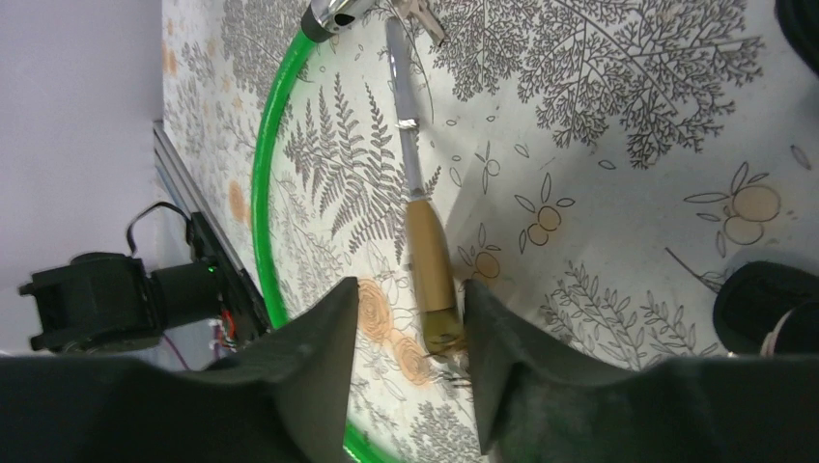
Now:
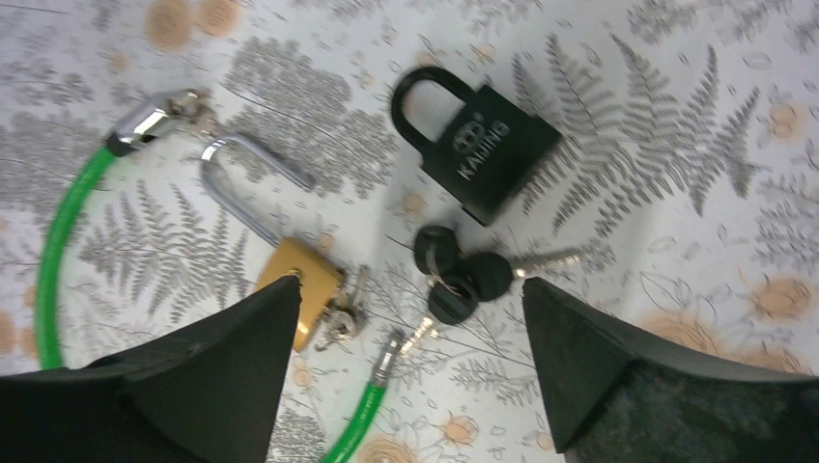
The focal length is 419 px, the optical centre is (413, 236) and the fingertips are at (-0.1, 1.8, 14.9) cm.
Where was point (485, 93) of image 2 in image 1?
out of view
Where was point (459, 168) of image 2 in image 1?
out of view
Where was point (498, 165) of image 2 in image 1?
out of view
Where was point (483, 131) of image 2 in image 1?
out of view
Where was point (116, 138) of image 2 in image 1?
[312, 17]
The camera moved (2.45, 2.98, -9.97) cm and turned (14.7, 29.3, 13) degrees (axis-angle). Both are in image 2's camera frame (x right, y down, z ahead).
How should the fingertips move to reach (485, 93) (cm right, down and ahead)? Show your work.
In image 1: out of view, so can't triangulate
Depth by eye ≈ 20.2 cm
Right of the camera = (x − centre x) × depth ÷ focal length = (485 − 413) × 20.2 ÷ 419 = 3.5 cm
Down from the camera = (y − centre y) × depth ÷ focal length = (93 − 236) × 20.2 ÷ 419 = -6.9 cm
From the fingertips = (right, down, depth) − fingertips = (3.5, -6.9, 20.2) − (-0.1, 1.8, 14.9) = (3.6, -8.7, 5.3) cm
Would closing now pinch that exact spot? no
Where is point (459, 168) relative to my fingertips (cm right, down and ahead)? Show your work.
In image 1: out of view, so can't triangulate
Depth by eye ≈ 20.5 cm
Right of the camera = (x − centre x) × depth ÷ focal length = (459 − 413) × 20.5 ÷ 419 = 2.3 cm
Down from the camera = (y − centre y) × depth ÷ focal length = (168 − 236) × 20.5 ÷ 419 = -3.3 cm
From the fingertips = (right, down, depth) − fingertips = (2.3, -3.3, 20.5) − (-0.1, 1.8, 14.9) = (2.4, -5.1, 5.6) cm
Would closing now pinch that exact spot? no
